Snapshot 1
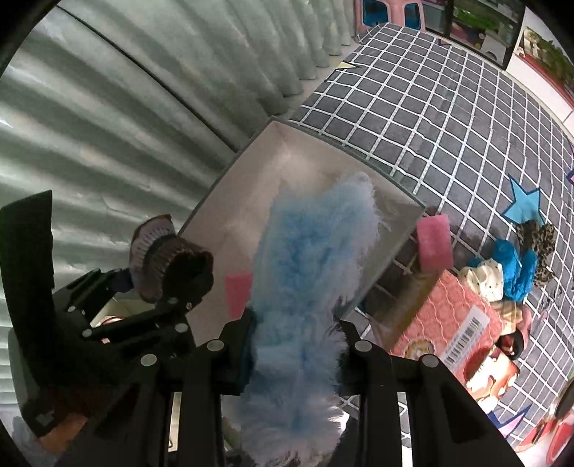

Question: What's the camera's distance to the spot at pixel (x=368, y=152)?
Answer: about 29.7 cm

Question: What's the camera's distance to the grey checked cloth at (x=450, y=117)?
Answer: about 26.2 cm

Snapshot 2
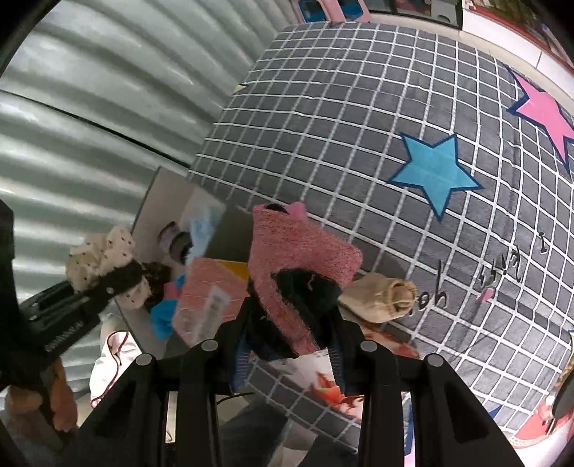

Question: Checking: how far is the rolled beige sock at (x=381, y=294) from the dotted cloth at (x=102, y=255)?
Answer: about 24.9 cm

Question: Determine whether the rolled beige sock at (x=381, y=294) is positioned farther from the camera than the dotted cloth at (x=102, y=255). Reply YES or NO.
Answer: YES

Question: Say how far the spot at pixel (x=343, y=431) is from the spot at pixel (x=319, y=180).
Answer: about 35.6 cm

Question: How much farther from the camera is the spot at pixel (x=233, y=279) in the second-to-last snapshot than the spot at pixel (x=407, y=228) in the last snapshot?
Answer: 5.1 cm

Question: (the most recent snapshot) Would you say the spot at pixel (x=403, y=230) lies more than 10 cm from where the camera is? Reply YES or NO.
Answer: YES

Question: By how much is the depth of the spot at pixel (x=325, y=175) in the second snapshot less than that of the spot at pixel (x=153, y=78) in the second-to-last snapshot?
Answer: 14.9 cm

